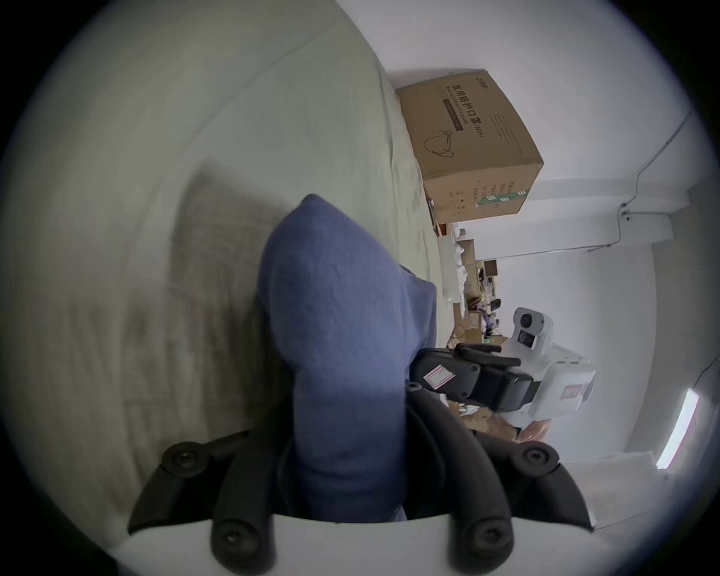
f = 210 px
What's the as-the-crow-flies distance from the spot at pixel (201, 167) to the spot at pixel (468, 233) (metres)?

3.17 m

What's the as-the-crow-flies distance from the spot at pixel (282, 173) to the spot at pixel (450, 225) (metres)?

1.45 m

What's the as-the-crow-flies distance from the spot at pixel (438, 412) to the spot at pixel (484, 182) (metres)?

0.89 m

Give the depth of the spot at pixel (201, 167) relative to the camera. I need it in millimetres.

53 mm

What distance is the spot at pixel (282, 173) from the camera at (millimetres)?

93 mm

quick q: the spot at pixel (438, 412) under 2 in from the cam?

No

